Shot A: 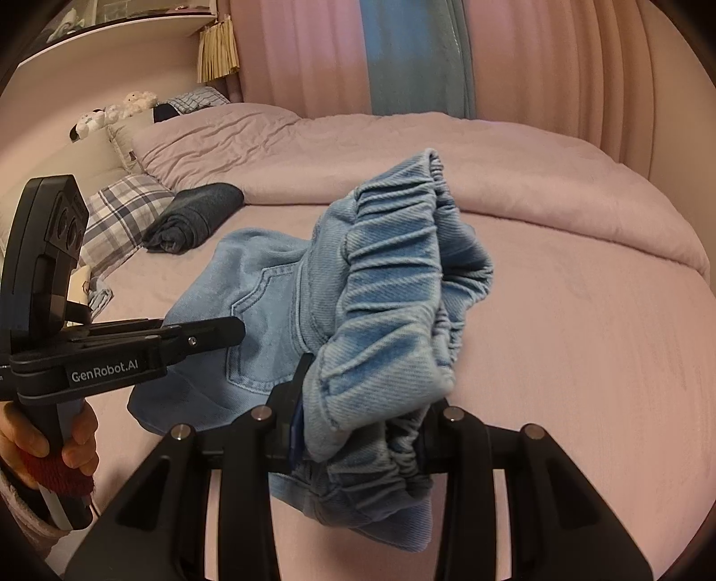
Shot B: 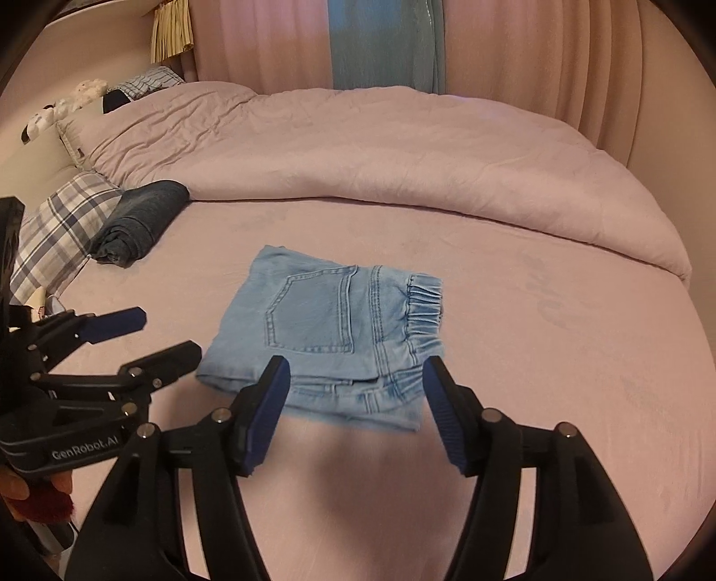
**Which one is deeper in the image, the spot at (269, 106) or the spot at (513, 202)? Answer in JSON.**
{"value": "spot at (269, 106)"}

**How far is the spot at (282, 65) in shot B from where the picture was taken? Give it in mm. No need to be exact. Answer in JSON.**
{"value_mm": 803}

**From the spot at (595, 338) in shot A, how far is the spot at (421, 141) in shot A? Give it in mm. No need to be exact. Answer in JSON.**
{"value_mm": 607}

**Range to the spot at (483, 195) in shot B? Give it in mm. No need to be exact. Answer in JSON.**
{"value_mm": 361}

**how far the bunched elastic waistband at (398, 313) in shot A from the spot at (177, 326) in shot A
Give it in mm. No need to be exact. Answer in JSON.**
{"value_mm": 121}

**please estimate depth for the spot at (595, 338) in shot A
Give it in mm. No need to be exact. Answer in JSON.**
{"value_mm": 219}

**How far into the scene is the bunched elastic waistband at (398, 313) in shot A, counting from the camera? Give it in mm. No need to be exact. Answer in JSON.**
{"value_mm": 74}

